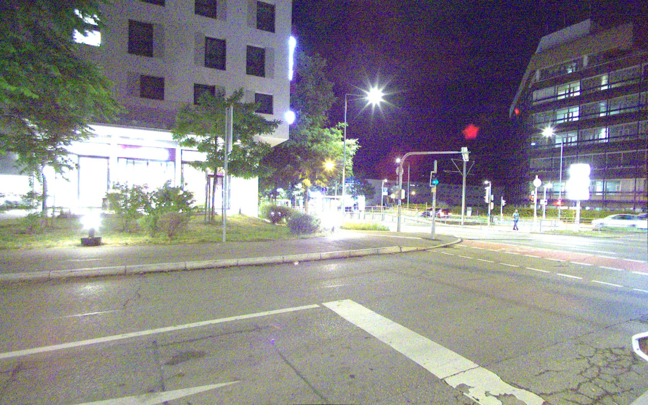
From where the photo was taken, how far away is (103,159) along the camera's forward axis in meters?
18.1

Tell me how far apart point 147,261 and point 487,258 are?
8.52 metres

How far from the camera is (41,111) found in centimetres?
951

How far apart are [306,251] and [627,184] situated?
58144mm

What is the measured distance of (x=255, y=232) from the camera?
1172 centimetres

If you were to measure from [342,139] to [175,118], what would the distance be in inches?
663

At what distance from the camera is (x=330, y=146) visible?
30447 mm

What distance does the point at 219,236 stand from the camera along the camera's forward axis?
9969 millimetres

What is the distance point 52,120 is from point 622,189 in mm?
63172

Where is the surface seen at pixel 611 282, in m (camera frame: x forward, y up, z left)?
(6.63, -1.50, -5.68)

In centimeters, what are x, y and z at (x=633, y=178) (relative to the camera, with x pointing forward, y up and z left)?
(4665, 361, -4310)

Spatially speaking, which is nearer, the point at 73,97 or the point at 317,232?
the point at 73,97

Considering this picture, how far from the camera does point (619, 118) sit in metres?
48.1

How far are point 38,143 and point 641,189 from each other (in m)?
63.5

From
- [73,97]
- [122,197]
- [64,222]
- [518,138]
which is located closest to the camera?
[73,97]

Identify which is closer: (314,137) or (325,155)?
(325,155)

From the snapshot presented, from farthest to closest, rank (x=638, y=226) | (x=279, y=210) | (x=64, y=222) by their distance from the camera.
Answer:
(x=638, y=226) > (x=279, y=210) > (x=64, y=222)

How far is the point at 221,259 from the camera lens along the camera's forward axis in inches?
284

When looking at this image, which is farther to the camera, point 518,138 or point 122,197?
point 518,138

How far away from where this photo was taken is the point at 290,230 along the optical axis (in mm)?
12177

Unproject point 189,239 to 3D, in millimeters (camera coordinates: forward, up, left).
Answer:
(9258, -917, 3819)

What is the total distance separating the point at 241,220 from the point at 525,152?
5916 cm

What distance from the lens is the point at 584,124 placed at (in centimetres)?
5188
